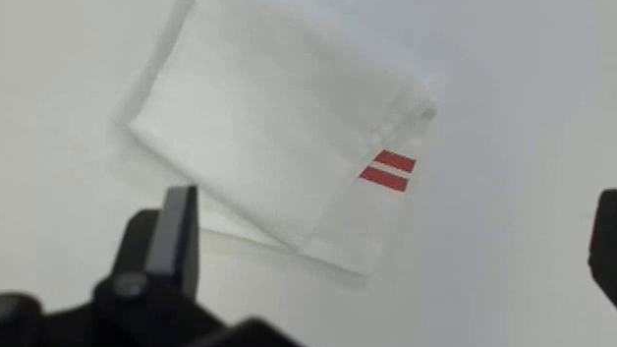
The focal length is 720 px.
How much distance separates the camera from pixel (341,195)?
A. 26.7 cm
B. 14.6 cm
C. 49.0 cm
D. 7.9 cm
C. 49.0 cm
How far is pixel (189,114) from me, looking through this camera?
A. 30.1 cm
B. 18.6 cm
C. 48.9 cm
C. 48.9 cm
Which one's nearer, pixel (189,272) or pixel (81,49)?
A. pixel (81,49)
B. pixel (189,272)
B. pixel (189,272)
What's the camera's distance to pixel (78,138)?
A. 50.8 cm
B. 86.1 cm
A. 50.8 cm
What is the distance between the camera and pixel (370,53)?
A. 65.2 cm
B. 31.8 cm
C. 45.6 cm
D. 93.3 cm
C. 45.6 cm
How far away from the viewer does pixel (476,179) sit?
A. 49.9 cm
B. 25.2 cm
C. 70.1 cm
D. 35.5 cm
A. 49.9 cm
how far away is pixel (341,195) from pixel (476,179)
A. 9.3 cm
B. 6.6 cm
A. 9.3 cm
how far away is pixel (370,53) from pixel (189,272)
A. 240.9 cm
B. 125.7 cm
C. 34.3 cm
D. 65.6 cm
C. 34.3 cm
